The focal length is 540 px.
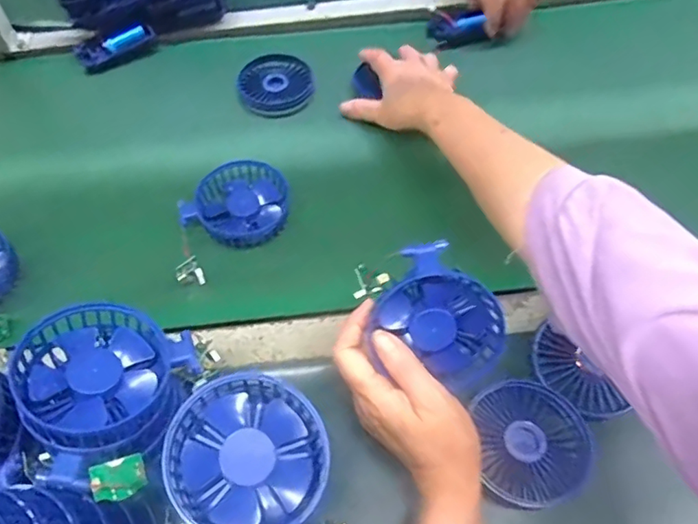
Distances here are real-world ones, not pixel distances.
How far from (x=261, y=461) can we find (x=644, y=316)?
0.225m

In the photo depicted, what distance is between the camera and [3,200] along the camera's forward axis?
53.9 centimetres

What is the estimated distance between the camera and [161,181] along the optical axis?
0.578 metres

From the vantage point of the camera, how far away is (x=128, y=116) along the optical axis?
0.628 meters

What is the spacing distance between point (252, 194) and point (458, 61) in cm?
32.9

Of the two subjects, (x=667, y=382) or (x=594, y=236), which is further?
(x=594, y=236)

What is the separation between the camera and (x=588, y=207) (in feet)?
1.217

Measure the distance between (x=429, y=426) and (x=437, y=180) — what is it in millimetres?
278

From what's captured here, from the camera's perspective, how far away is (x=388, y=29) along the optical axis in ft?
2.202

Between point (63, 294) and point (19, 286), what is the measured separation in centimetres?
3.9

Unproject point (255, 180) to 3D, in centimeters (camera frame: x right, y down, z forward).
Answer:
(-9.3, -8.0, 53.0)

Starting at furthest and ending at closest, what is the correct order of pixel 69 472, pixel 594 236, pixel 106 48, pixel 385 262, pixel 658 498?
pixel 106 48
pixel 385 262
pixel 658 498
pixel 594 236
pixel 69 472

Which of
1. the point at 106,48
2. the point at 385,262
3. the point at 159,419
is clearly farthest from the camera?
the point at 106,48

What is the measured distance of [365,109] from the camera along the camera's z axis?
0.580 m

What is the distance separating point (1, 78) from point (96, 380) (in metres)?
0.502

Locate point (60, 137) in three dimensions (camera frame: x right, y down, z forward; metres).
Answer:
(-0.336, -0.145, 0.604)

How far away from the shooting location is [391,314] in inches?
14.97

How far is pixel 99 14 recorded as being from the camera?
0.632m

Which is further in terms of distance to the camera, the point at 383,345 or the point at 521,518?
the point at 521,518

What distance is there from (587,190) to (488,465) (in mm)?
207

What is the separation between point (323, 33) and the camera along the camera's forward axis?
66.8 centimetres

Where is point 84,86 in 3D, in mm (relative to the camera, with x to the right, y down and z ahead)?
(-322, -213, 637)

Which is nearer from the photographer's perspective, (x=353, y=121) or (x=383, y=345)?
(x=383, y=345)
